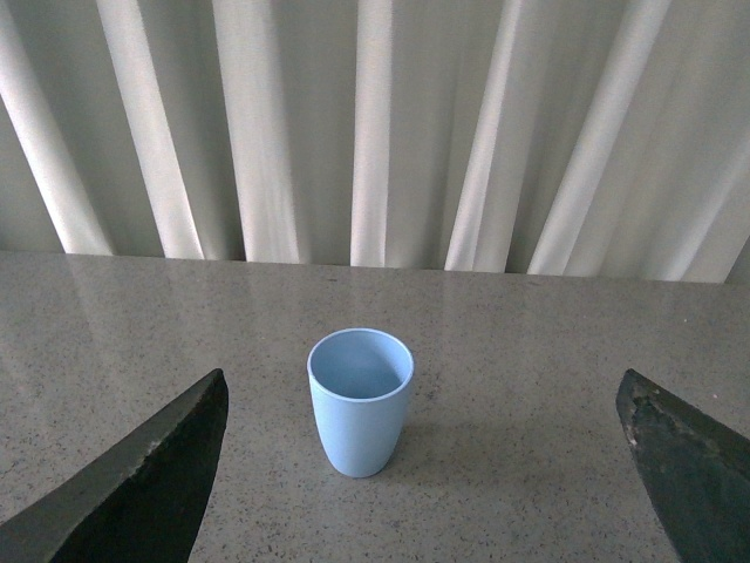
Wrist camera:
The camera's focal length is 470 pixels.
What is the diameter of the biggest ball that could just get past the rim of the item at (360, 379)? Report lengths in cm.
7.6
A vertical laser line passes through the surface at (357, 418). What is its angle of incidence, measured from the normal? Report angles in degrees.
83
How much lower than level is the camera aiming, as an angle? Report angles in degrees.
31
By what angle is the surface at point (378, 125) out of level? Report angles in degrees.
84
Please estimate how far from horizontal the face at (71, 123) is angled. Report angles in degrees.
87
